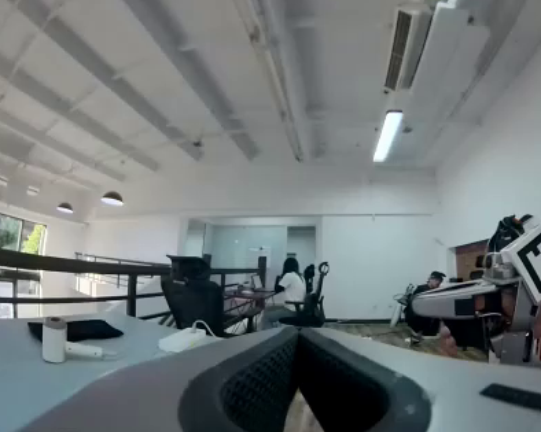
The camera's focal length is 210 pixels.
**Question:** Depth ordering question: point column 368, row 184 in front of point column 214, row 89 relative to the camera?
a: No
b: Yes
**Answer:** a

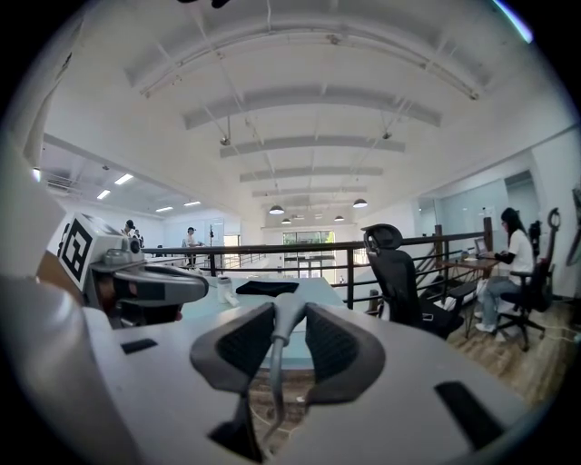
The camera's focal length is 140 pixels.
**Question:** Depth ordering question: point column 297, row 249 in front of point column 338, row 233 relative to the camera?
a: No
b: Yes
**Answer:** b

